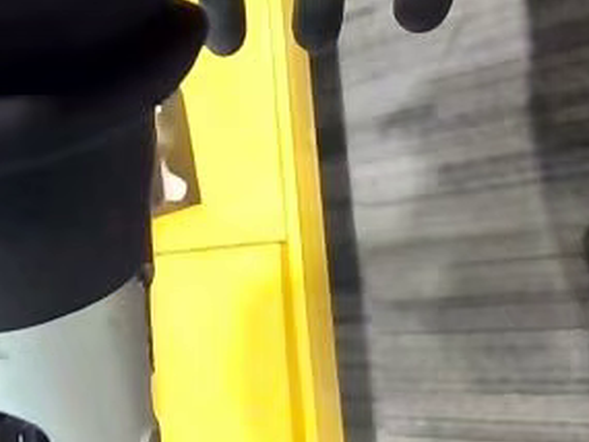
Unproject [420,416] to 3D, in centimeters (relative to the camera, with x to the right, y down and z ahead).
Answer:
(12.1, 19.1, 65.3)

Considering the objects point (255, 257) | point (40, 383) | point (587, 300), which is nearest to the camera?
point (40, 383)

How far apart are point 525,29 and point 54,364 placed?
63.2 centimetres

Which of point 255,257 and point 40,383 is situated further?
point 255,257

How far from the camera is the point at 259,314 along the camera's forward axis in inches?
19.07

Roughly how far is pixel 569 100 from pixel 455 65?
109 millimetres

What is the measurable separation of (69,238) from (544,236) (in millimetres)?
601

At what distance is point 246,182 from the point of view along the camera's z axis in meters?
0.493

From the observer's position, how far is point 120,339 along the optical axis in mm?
84

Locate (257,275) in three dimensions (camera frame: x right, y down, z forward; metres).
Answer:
(-0.029, 0.041, 0.486)

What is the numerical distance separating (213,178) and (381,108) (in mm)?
252

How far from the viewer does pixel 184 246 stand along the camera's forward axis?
0.513 m

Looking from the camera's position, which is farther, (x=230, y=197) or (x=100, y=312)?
(x=230, y=197)

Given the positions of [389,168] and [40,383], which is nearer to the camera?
[40,383]

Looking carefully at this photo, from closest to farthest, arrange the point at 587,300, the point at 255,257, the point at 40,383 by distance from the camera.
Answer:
the point at 40,383
the point at 255,257
the point at 587,300

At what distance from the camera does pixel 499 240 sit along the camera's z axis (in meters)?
0.628

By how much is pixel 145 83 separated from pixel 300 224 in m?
0.434

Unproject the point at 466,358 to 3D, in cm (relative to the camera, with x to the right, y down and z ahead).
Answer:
(16.2, 13.0, 63.7)

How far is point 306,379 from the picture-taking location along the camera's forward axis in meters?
0.477

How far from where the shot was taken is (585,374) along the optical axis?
0.597 meters

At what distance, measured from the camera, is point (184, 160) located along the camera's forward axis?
1.679 feet

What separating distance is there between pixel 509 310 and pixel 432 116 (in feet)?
0.662

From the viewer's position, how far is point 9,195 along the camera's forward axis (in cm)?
6.0
